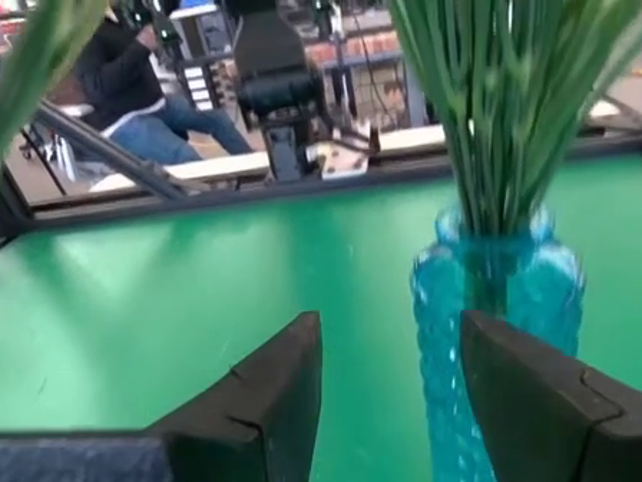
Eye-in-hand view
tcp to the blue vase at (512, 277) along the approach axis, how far 2.4 centimeters
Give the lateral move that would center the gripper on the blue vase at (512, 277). right 3.7 centimeters
